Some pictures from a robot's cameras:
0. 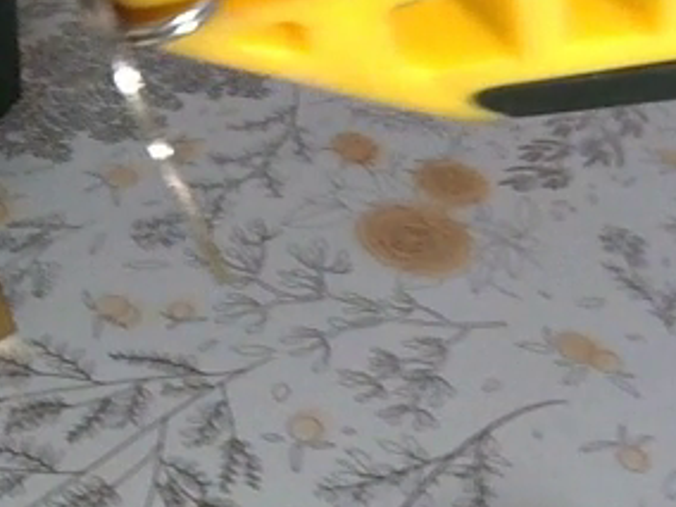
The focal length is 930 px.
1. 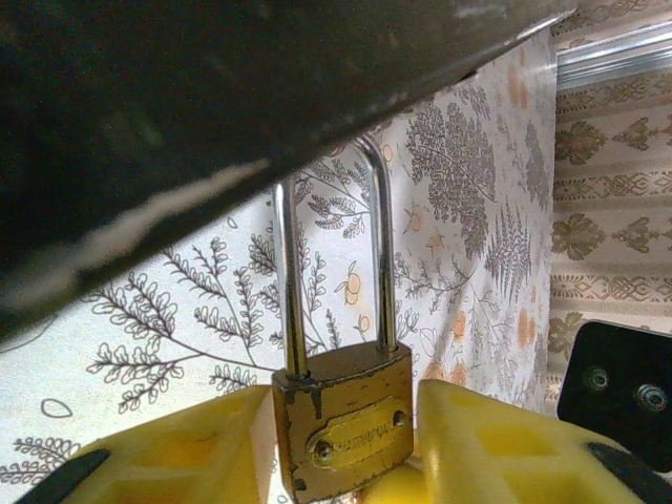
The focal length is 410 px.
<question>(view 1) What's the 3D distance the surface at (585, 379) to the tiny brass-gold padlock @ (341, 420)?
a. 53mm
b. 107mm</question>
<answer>b.</answer>
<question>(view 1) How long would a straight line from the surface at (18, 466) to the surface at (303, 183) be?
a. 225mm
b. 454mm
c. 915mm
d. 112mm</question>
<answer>d.</answer>
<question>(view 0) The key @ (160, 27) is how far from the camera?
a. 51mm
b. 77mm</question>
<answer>b.</answer>
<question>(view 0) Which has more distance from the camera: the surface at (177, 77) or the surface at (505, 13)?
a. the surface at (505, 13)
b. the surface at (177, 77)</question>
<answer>b.</answer>
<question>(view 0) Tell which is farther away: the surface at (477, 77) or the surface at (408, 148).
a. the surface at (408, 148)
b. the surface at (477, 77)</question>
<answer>a.</answer>
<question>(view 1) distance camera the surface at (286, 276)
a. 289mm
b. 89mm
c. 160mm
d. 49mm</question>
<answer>b.</answer>
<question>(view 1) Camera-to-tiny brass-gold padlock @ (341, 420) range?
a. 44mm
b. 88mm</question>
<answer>b.</answer>
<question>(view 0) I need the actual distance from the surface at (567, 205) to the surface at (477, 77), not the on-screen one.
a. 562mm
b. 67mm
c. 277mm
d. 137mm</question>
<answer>c.</answer>
